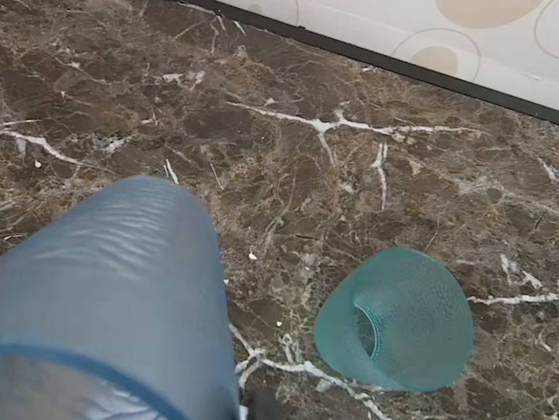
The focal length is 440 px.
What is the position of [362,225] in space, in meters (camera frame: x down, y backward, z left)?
(0.012, -0.429, -0.076)

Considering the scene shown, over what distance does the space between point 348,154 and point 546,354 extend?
0.787 ft

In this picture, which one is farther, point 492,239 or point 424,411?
point 492,239

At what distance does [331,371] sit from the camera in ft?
1.24

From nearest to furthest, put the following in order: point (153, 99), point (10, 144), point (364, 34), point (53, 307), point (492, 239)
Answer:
point (53, 307), point (10, 144), point (153, 99), point (492, 239), point (364, 34)

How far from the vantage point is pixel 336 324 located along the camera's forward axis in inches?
12.19

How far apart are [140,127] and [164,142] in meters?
0.03

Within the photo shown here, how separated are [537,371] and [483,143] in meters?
0.21

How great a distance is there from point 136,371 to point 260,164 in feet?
1.20

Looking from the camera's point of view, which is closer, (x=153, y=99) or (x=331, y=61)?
(x=153, y=99)

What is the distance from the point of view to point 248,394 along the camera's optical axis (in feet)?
1.17

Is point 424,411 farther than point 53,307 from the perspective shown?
Yes

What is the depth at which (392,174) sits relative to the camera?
456 millimetres

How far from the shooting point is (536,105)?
0.56 m

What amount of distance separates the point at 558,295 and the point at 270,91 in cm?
33.2

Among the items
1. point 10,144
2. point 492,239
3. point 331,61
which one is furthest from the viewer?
point 331,61

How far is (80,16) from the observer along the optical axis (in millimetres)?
433

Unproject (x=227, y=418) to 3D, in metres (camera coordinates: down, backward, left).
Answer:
(0.033, -0.078, 0.009)

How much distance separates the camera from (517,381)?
0.41 metres

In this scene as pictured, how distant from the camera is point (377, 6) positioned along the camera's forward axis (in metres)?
0.49

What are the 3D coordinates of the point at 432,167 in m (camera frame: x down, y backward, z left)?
(-0.043, -0.470, -0.156)

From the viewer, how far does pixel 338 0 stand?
1.604ft

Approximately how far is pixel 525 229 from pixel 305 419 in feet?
0.93
